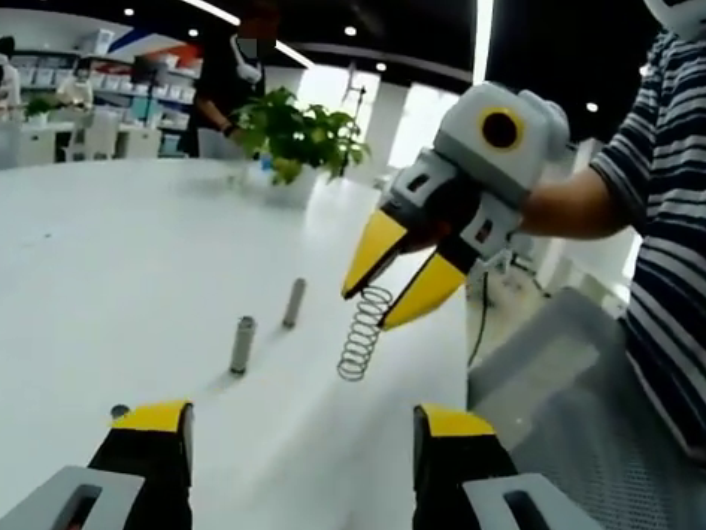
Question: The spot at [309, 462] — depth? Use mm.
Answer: 192 millimetres

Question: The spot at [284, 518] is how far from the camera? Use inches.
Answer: 5.7 inches

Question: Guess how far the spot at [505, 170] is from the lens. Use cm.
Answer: 18.4 centimetres

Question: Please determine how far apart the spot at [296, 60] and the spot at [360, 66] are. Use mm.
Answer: 1183 millimetres

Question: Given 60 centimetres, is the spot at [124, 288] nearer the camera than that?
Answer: yes

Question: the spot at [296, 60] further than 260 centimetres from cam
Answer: yes

